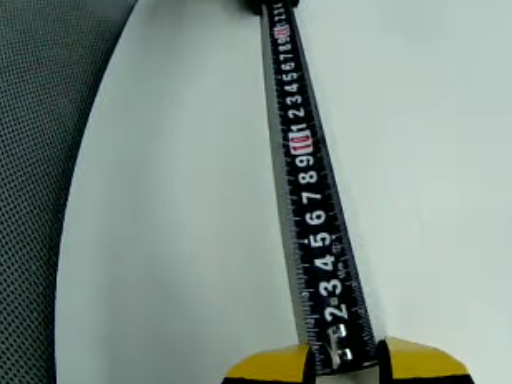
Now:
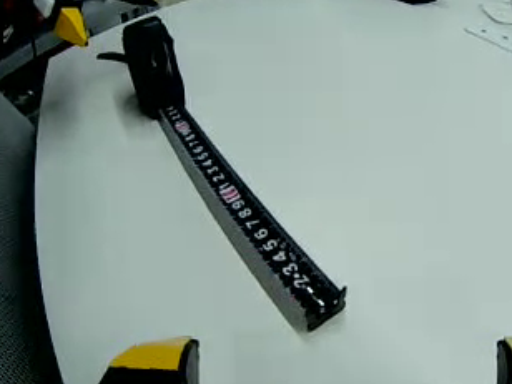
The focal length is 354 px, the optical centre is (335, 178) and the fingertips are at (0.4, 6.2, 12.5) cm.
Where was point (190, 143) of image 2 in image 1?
[281, 56]
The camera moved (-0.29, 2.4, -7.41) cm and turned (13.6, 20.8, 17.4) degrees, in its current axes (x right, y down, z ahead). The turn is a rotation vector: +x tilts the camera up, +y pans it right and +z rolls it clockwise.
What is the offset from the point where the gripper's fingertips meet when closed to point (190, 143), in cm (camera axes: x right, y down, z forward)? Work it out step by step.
In image 1: (281, 56)
Lens distortion: too large to triangulate
Depth: about 25.8 cm
Right of the camera: about -11.3 cm
Down from the camera: about -2.7 cm
Offset = (right, down, depth) - fingertips = (-11.3, -2.7, 25.8) - (0.4, 6.2, 12.5) = (-11.7, -8.9, 13.3) cm
If I closed now, would that point be between the fingertips? no
